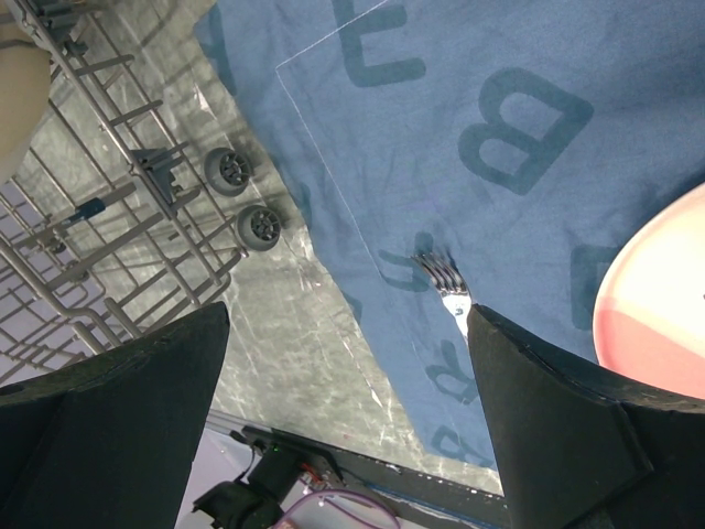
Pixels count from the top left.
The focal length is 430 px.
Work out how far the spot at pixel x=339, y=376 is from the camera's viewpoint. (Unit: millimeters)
About 436 mm
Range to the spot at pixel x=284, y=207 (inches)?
About 13 in
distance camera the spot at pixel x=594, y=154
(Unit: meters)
About 0.19 m
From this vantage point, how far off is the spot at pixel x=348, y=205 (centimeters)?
About 28 cm
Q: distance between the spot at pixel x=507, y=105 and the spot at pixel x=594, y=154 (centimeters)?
About 4 cm
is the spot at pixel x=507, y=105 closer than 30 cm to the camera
Yes
